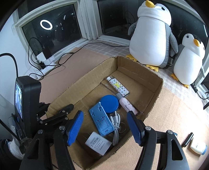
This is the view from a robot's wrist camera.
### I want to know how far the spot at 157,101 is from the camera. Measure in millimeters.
200

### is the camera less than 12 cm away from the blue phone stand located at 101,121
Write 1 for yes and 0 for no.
0

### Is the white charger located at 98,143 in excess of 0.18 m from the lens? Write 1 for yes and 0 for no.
0

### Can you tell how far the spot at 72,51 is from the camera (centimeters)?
43.2

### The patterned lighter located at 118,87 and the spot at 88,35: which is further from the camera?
spot at 88,35

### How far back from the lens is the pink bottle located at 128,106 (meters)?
0.181

